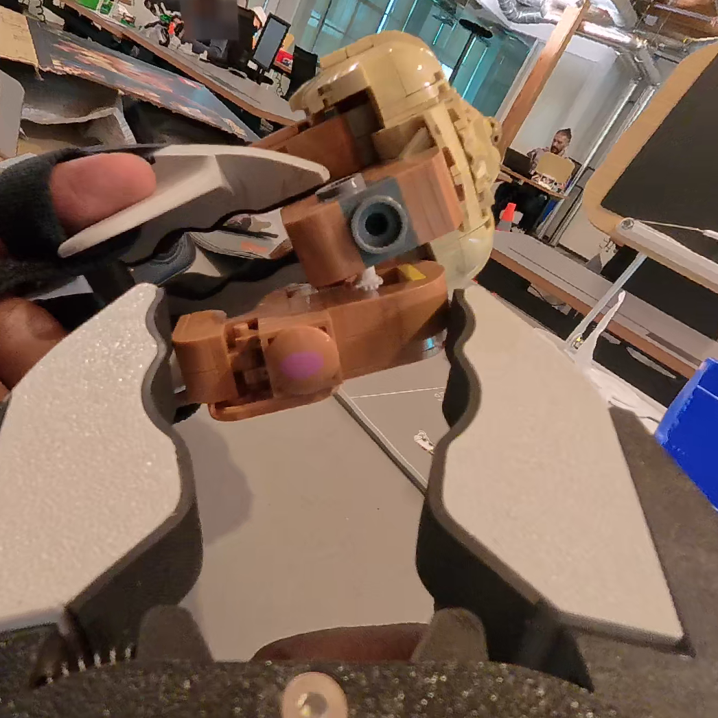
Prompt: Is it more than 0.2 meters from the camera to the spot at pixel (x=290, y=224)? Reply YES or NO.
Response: NO.

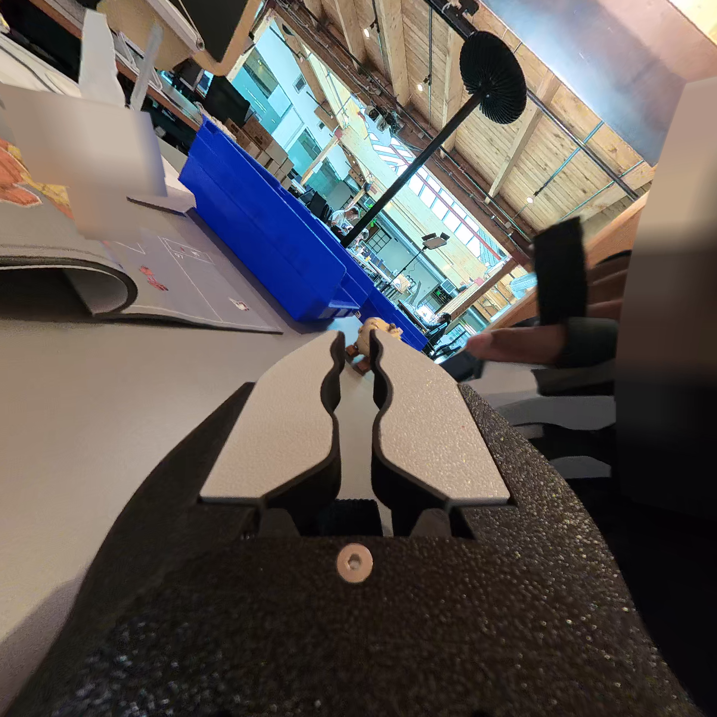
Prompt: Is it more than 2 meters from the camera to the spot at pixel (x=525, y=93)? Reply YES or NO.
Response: NO.

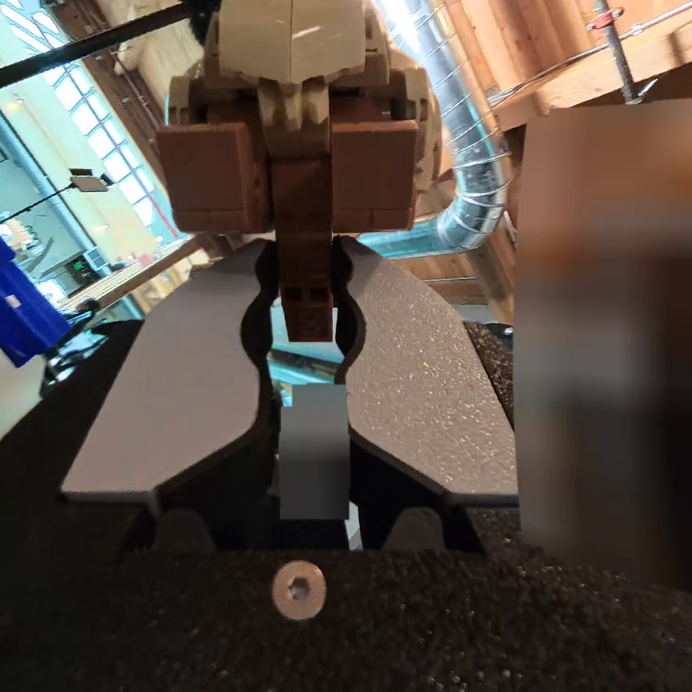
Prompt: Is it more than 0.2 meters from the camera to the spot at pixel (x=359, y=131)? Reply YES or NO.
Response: NO.

